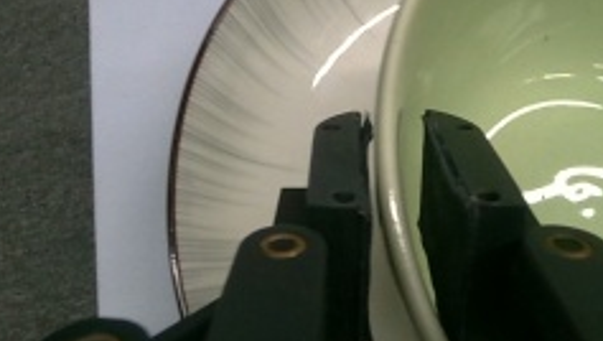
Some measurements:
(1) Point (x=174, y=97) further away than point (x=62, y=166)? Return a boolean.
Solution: False
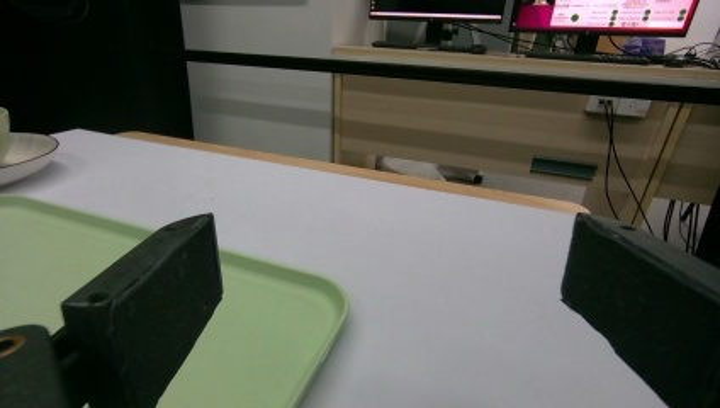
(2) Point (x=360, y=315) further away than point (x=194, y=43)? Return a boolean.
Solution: False
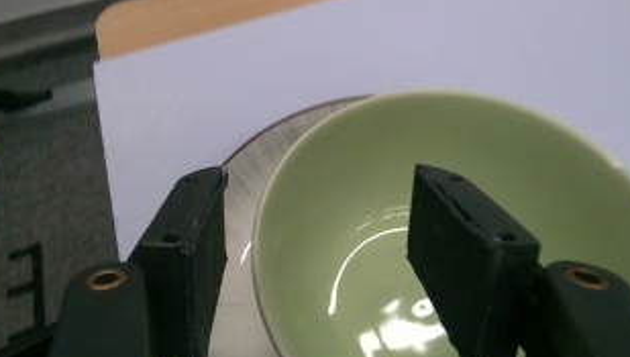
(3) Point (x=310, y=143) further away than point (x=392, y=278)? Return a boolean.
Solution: False
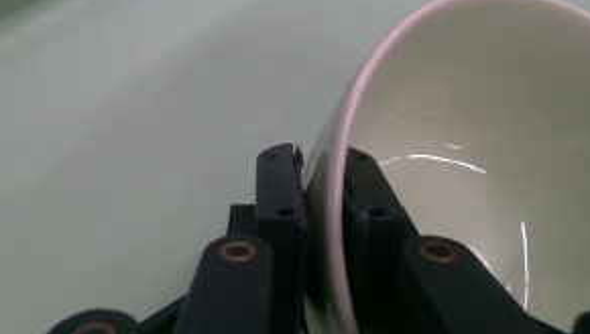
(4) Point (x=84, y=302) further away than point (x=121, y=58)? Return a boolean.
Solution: False
